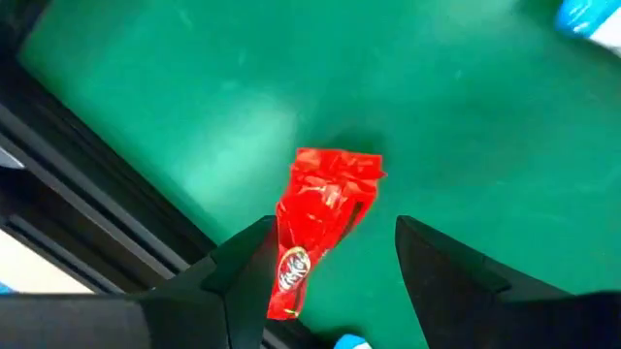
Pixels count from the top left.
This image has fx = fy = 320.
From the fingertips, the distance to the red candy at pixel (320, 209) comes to 1.3 cm.
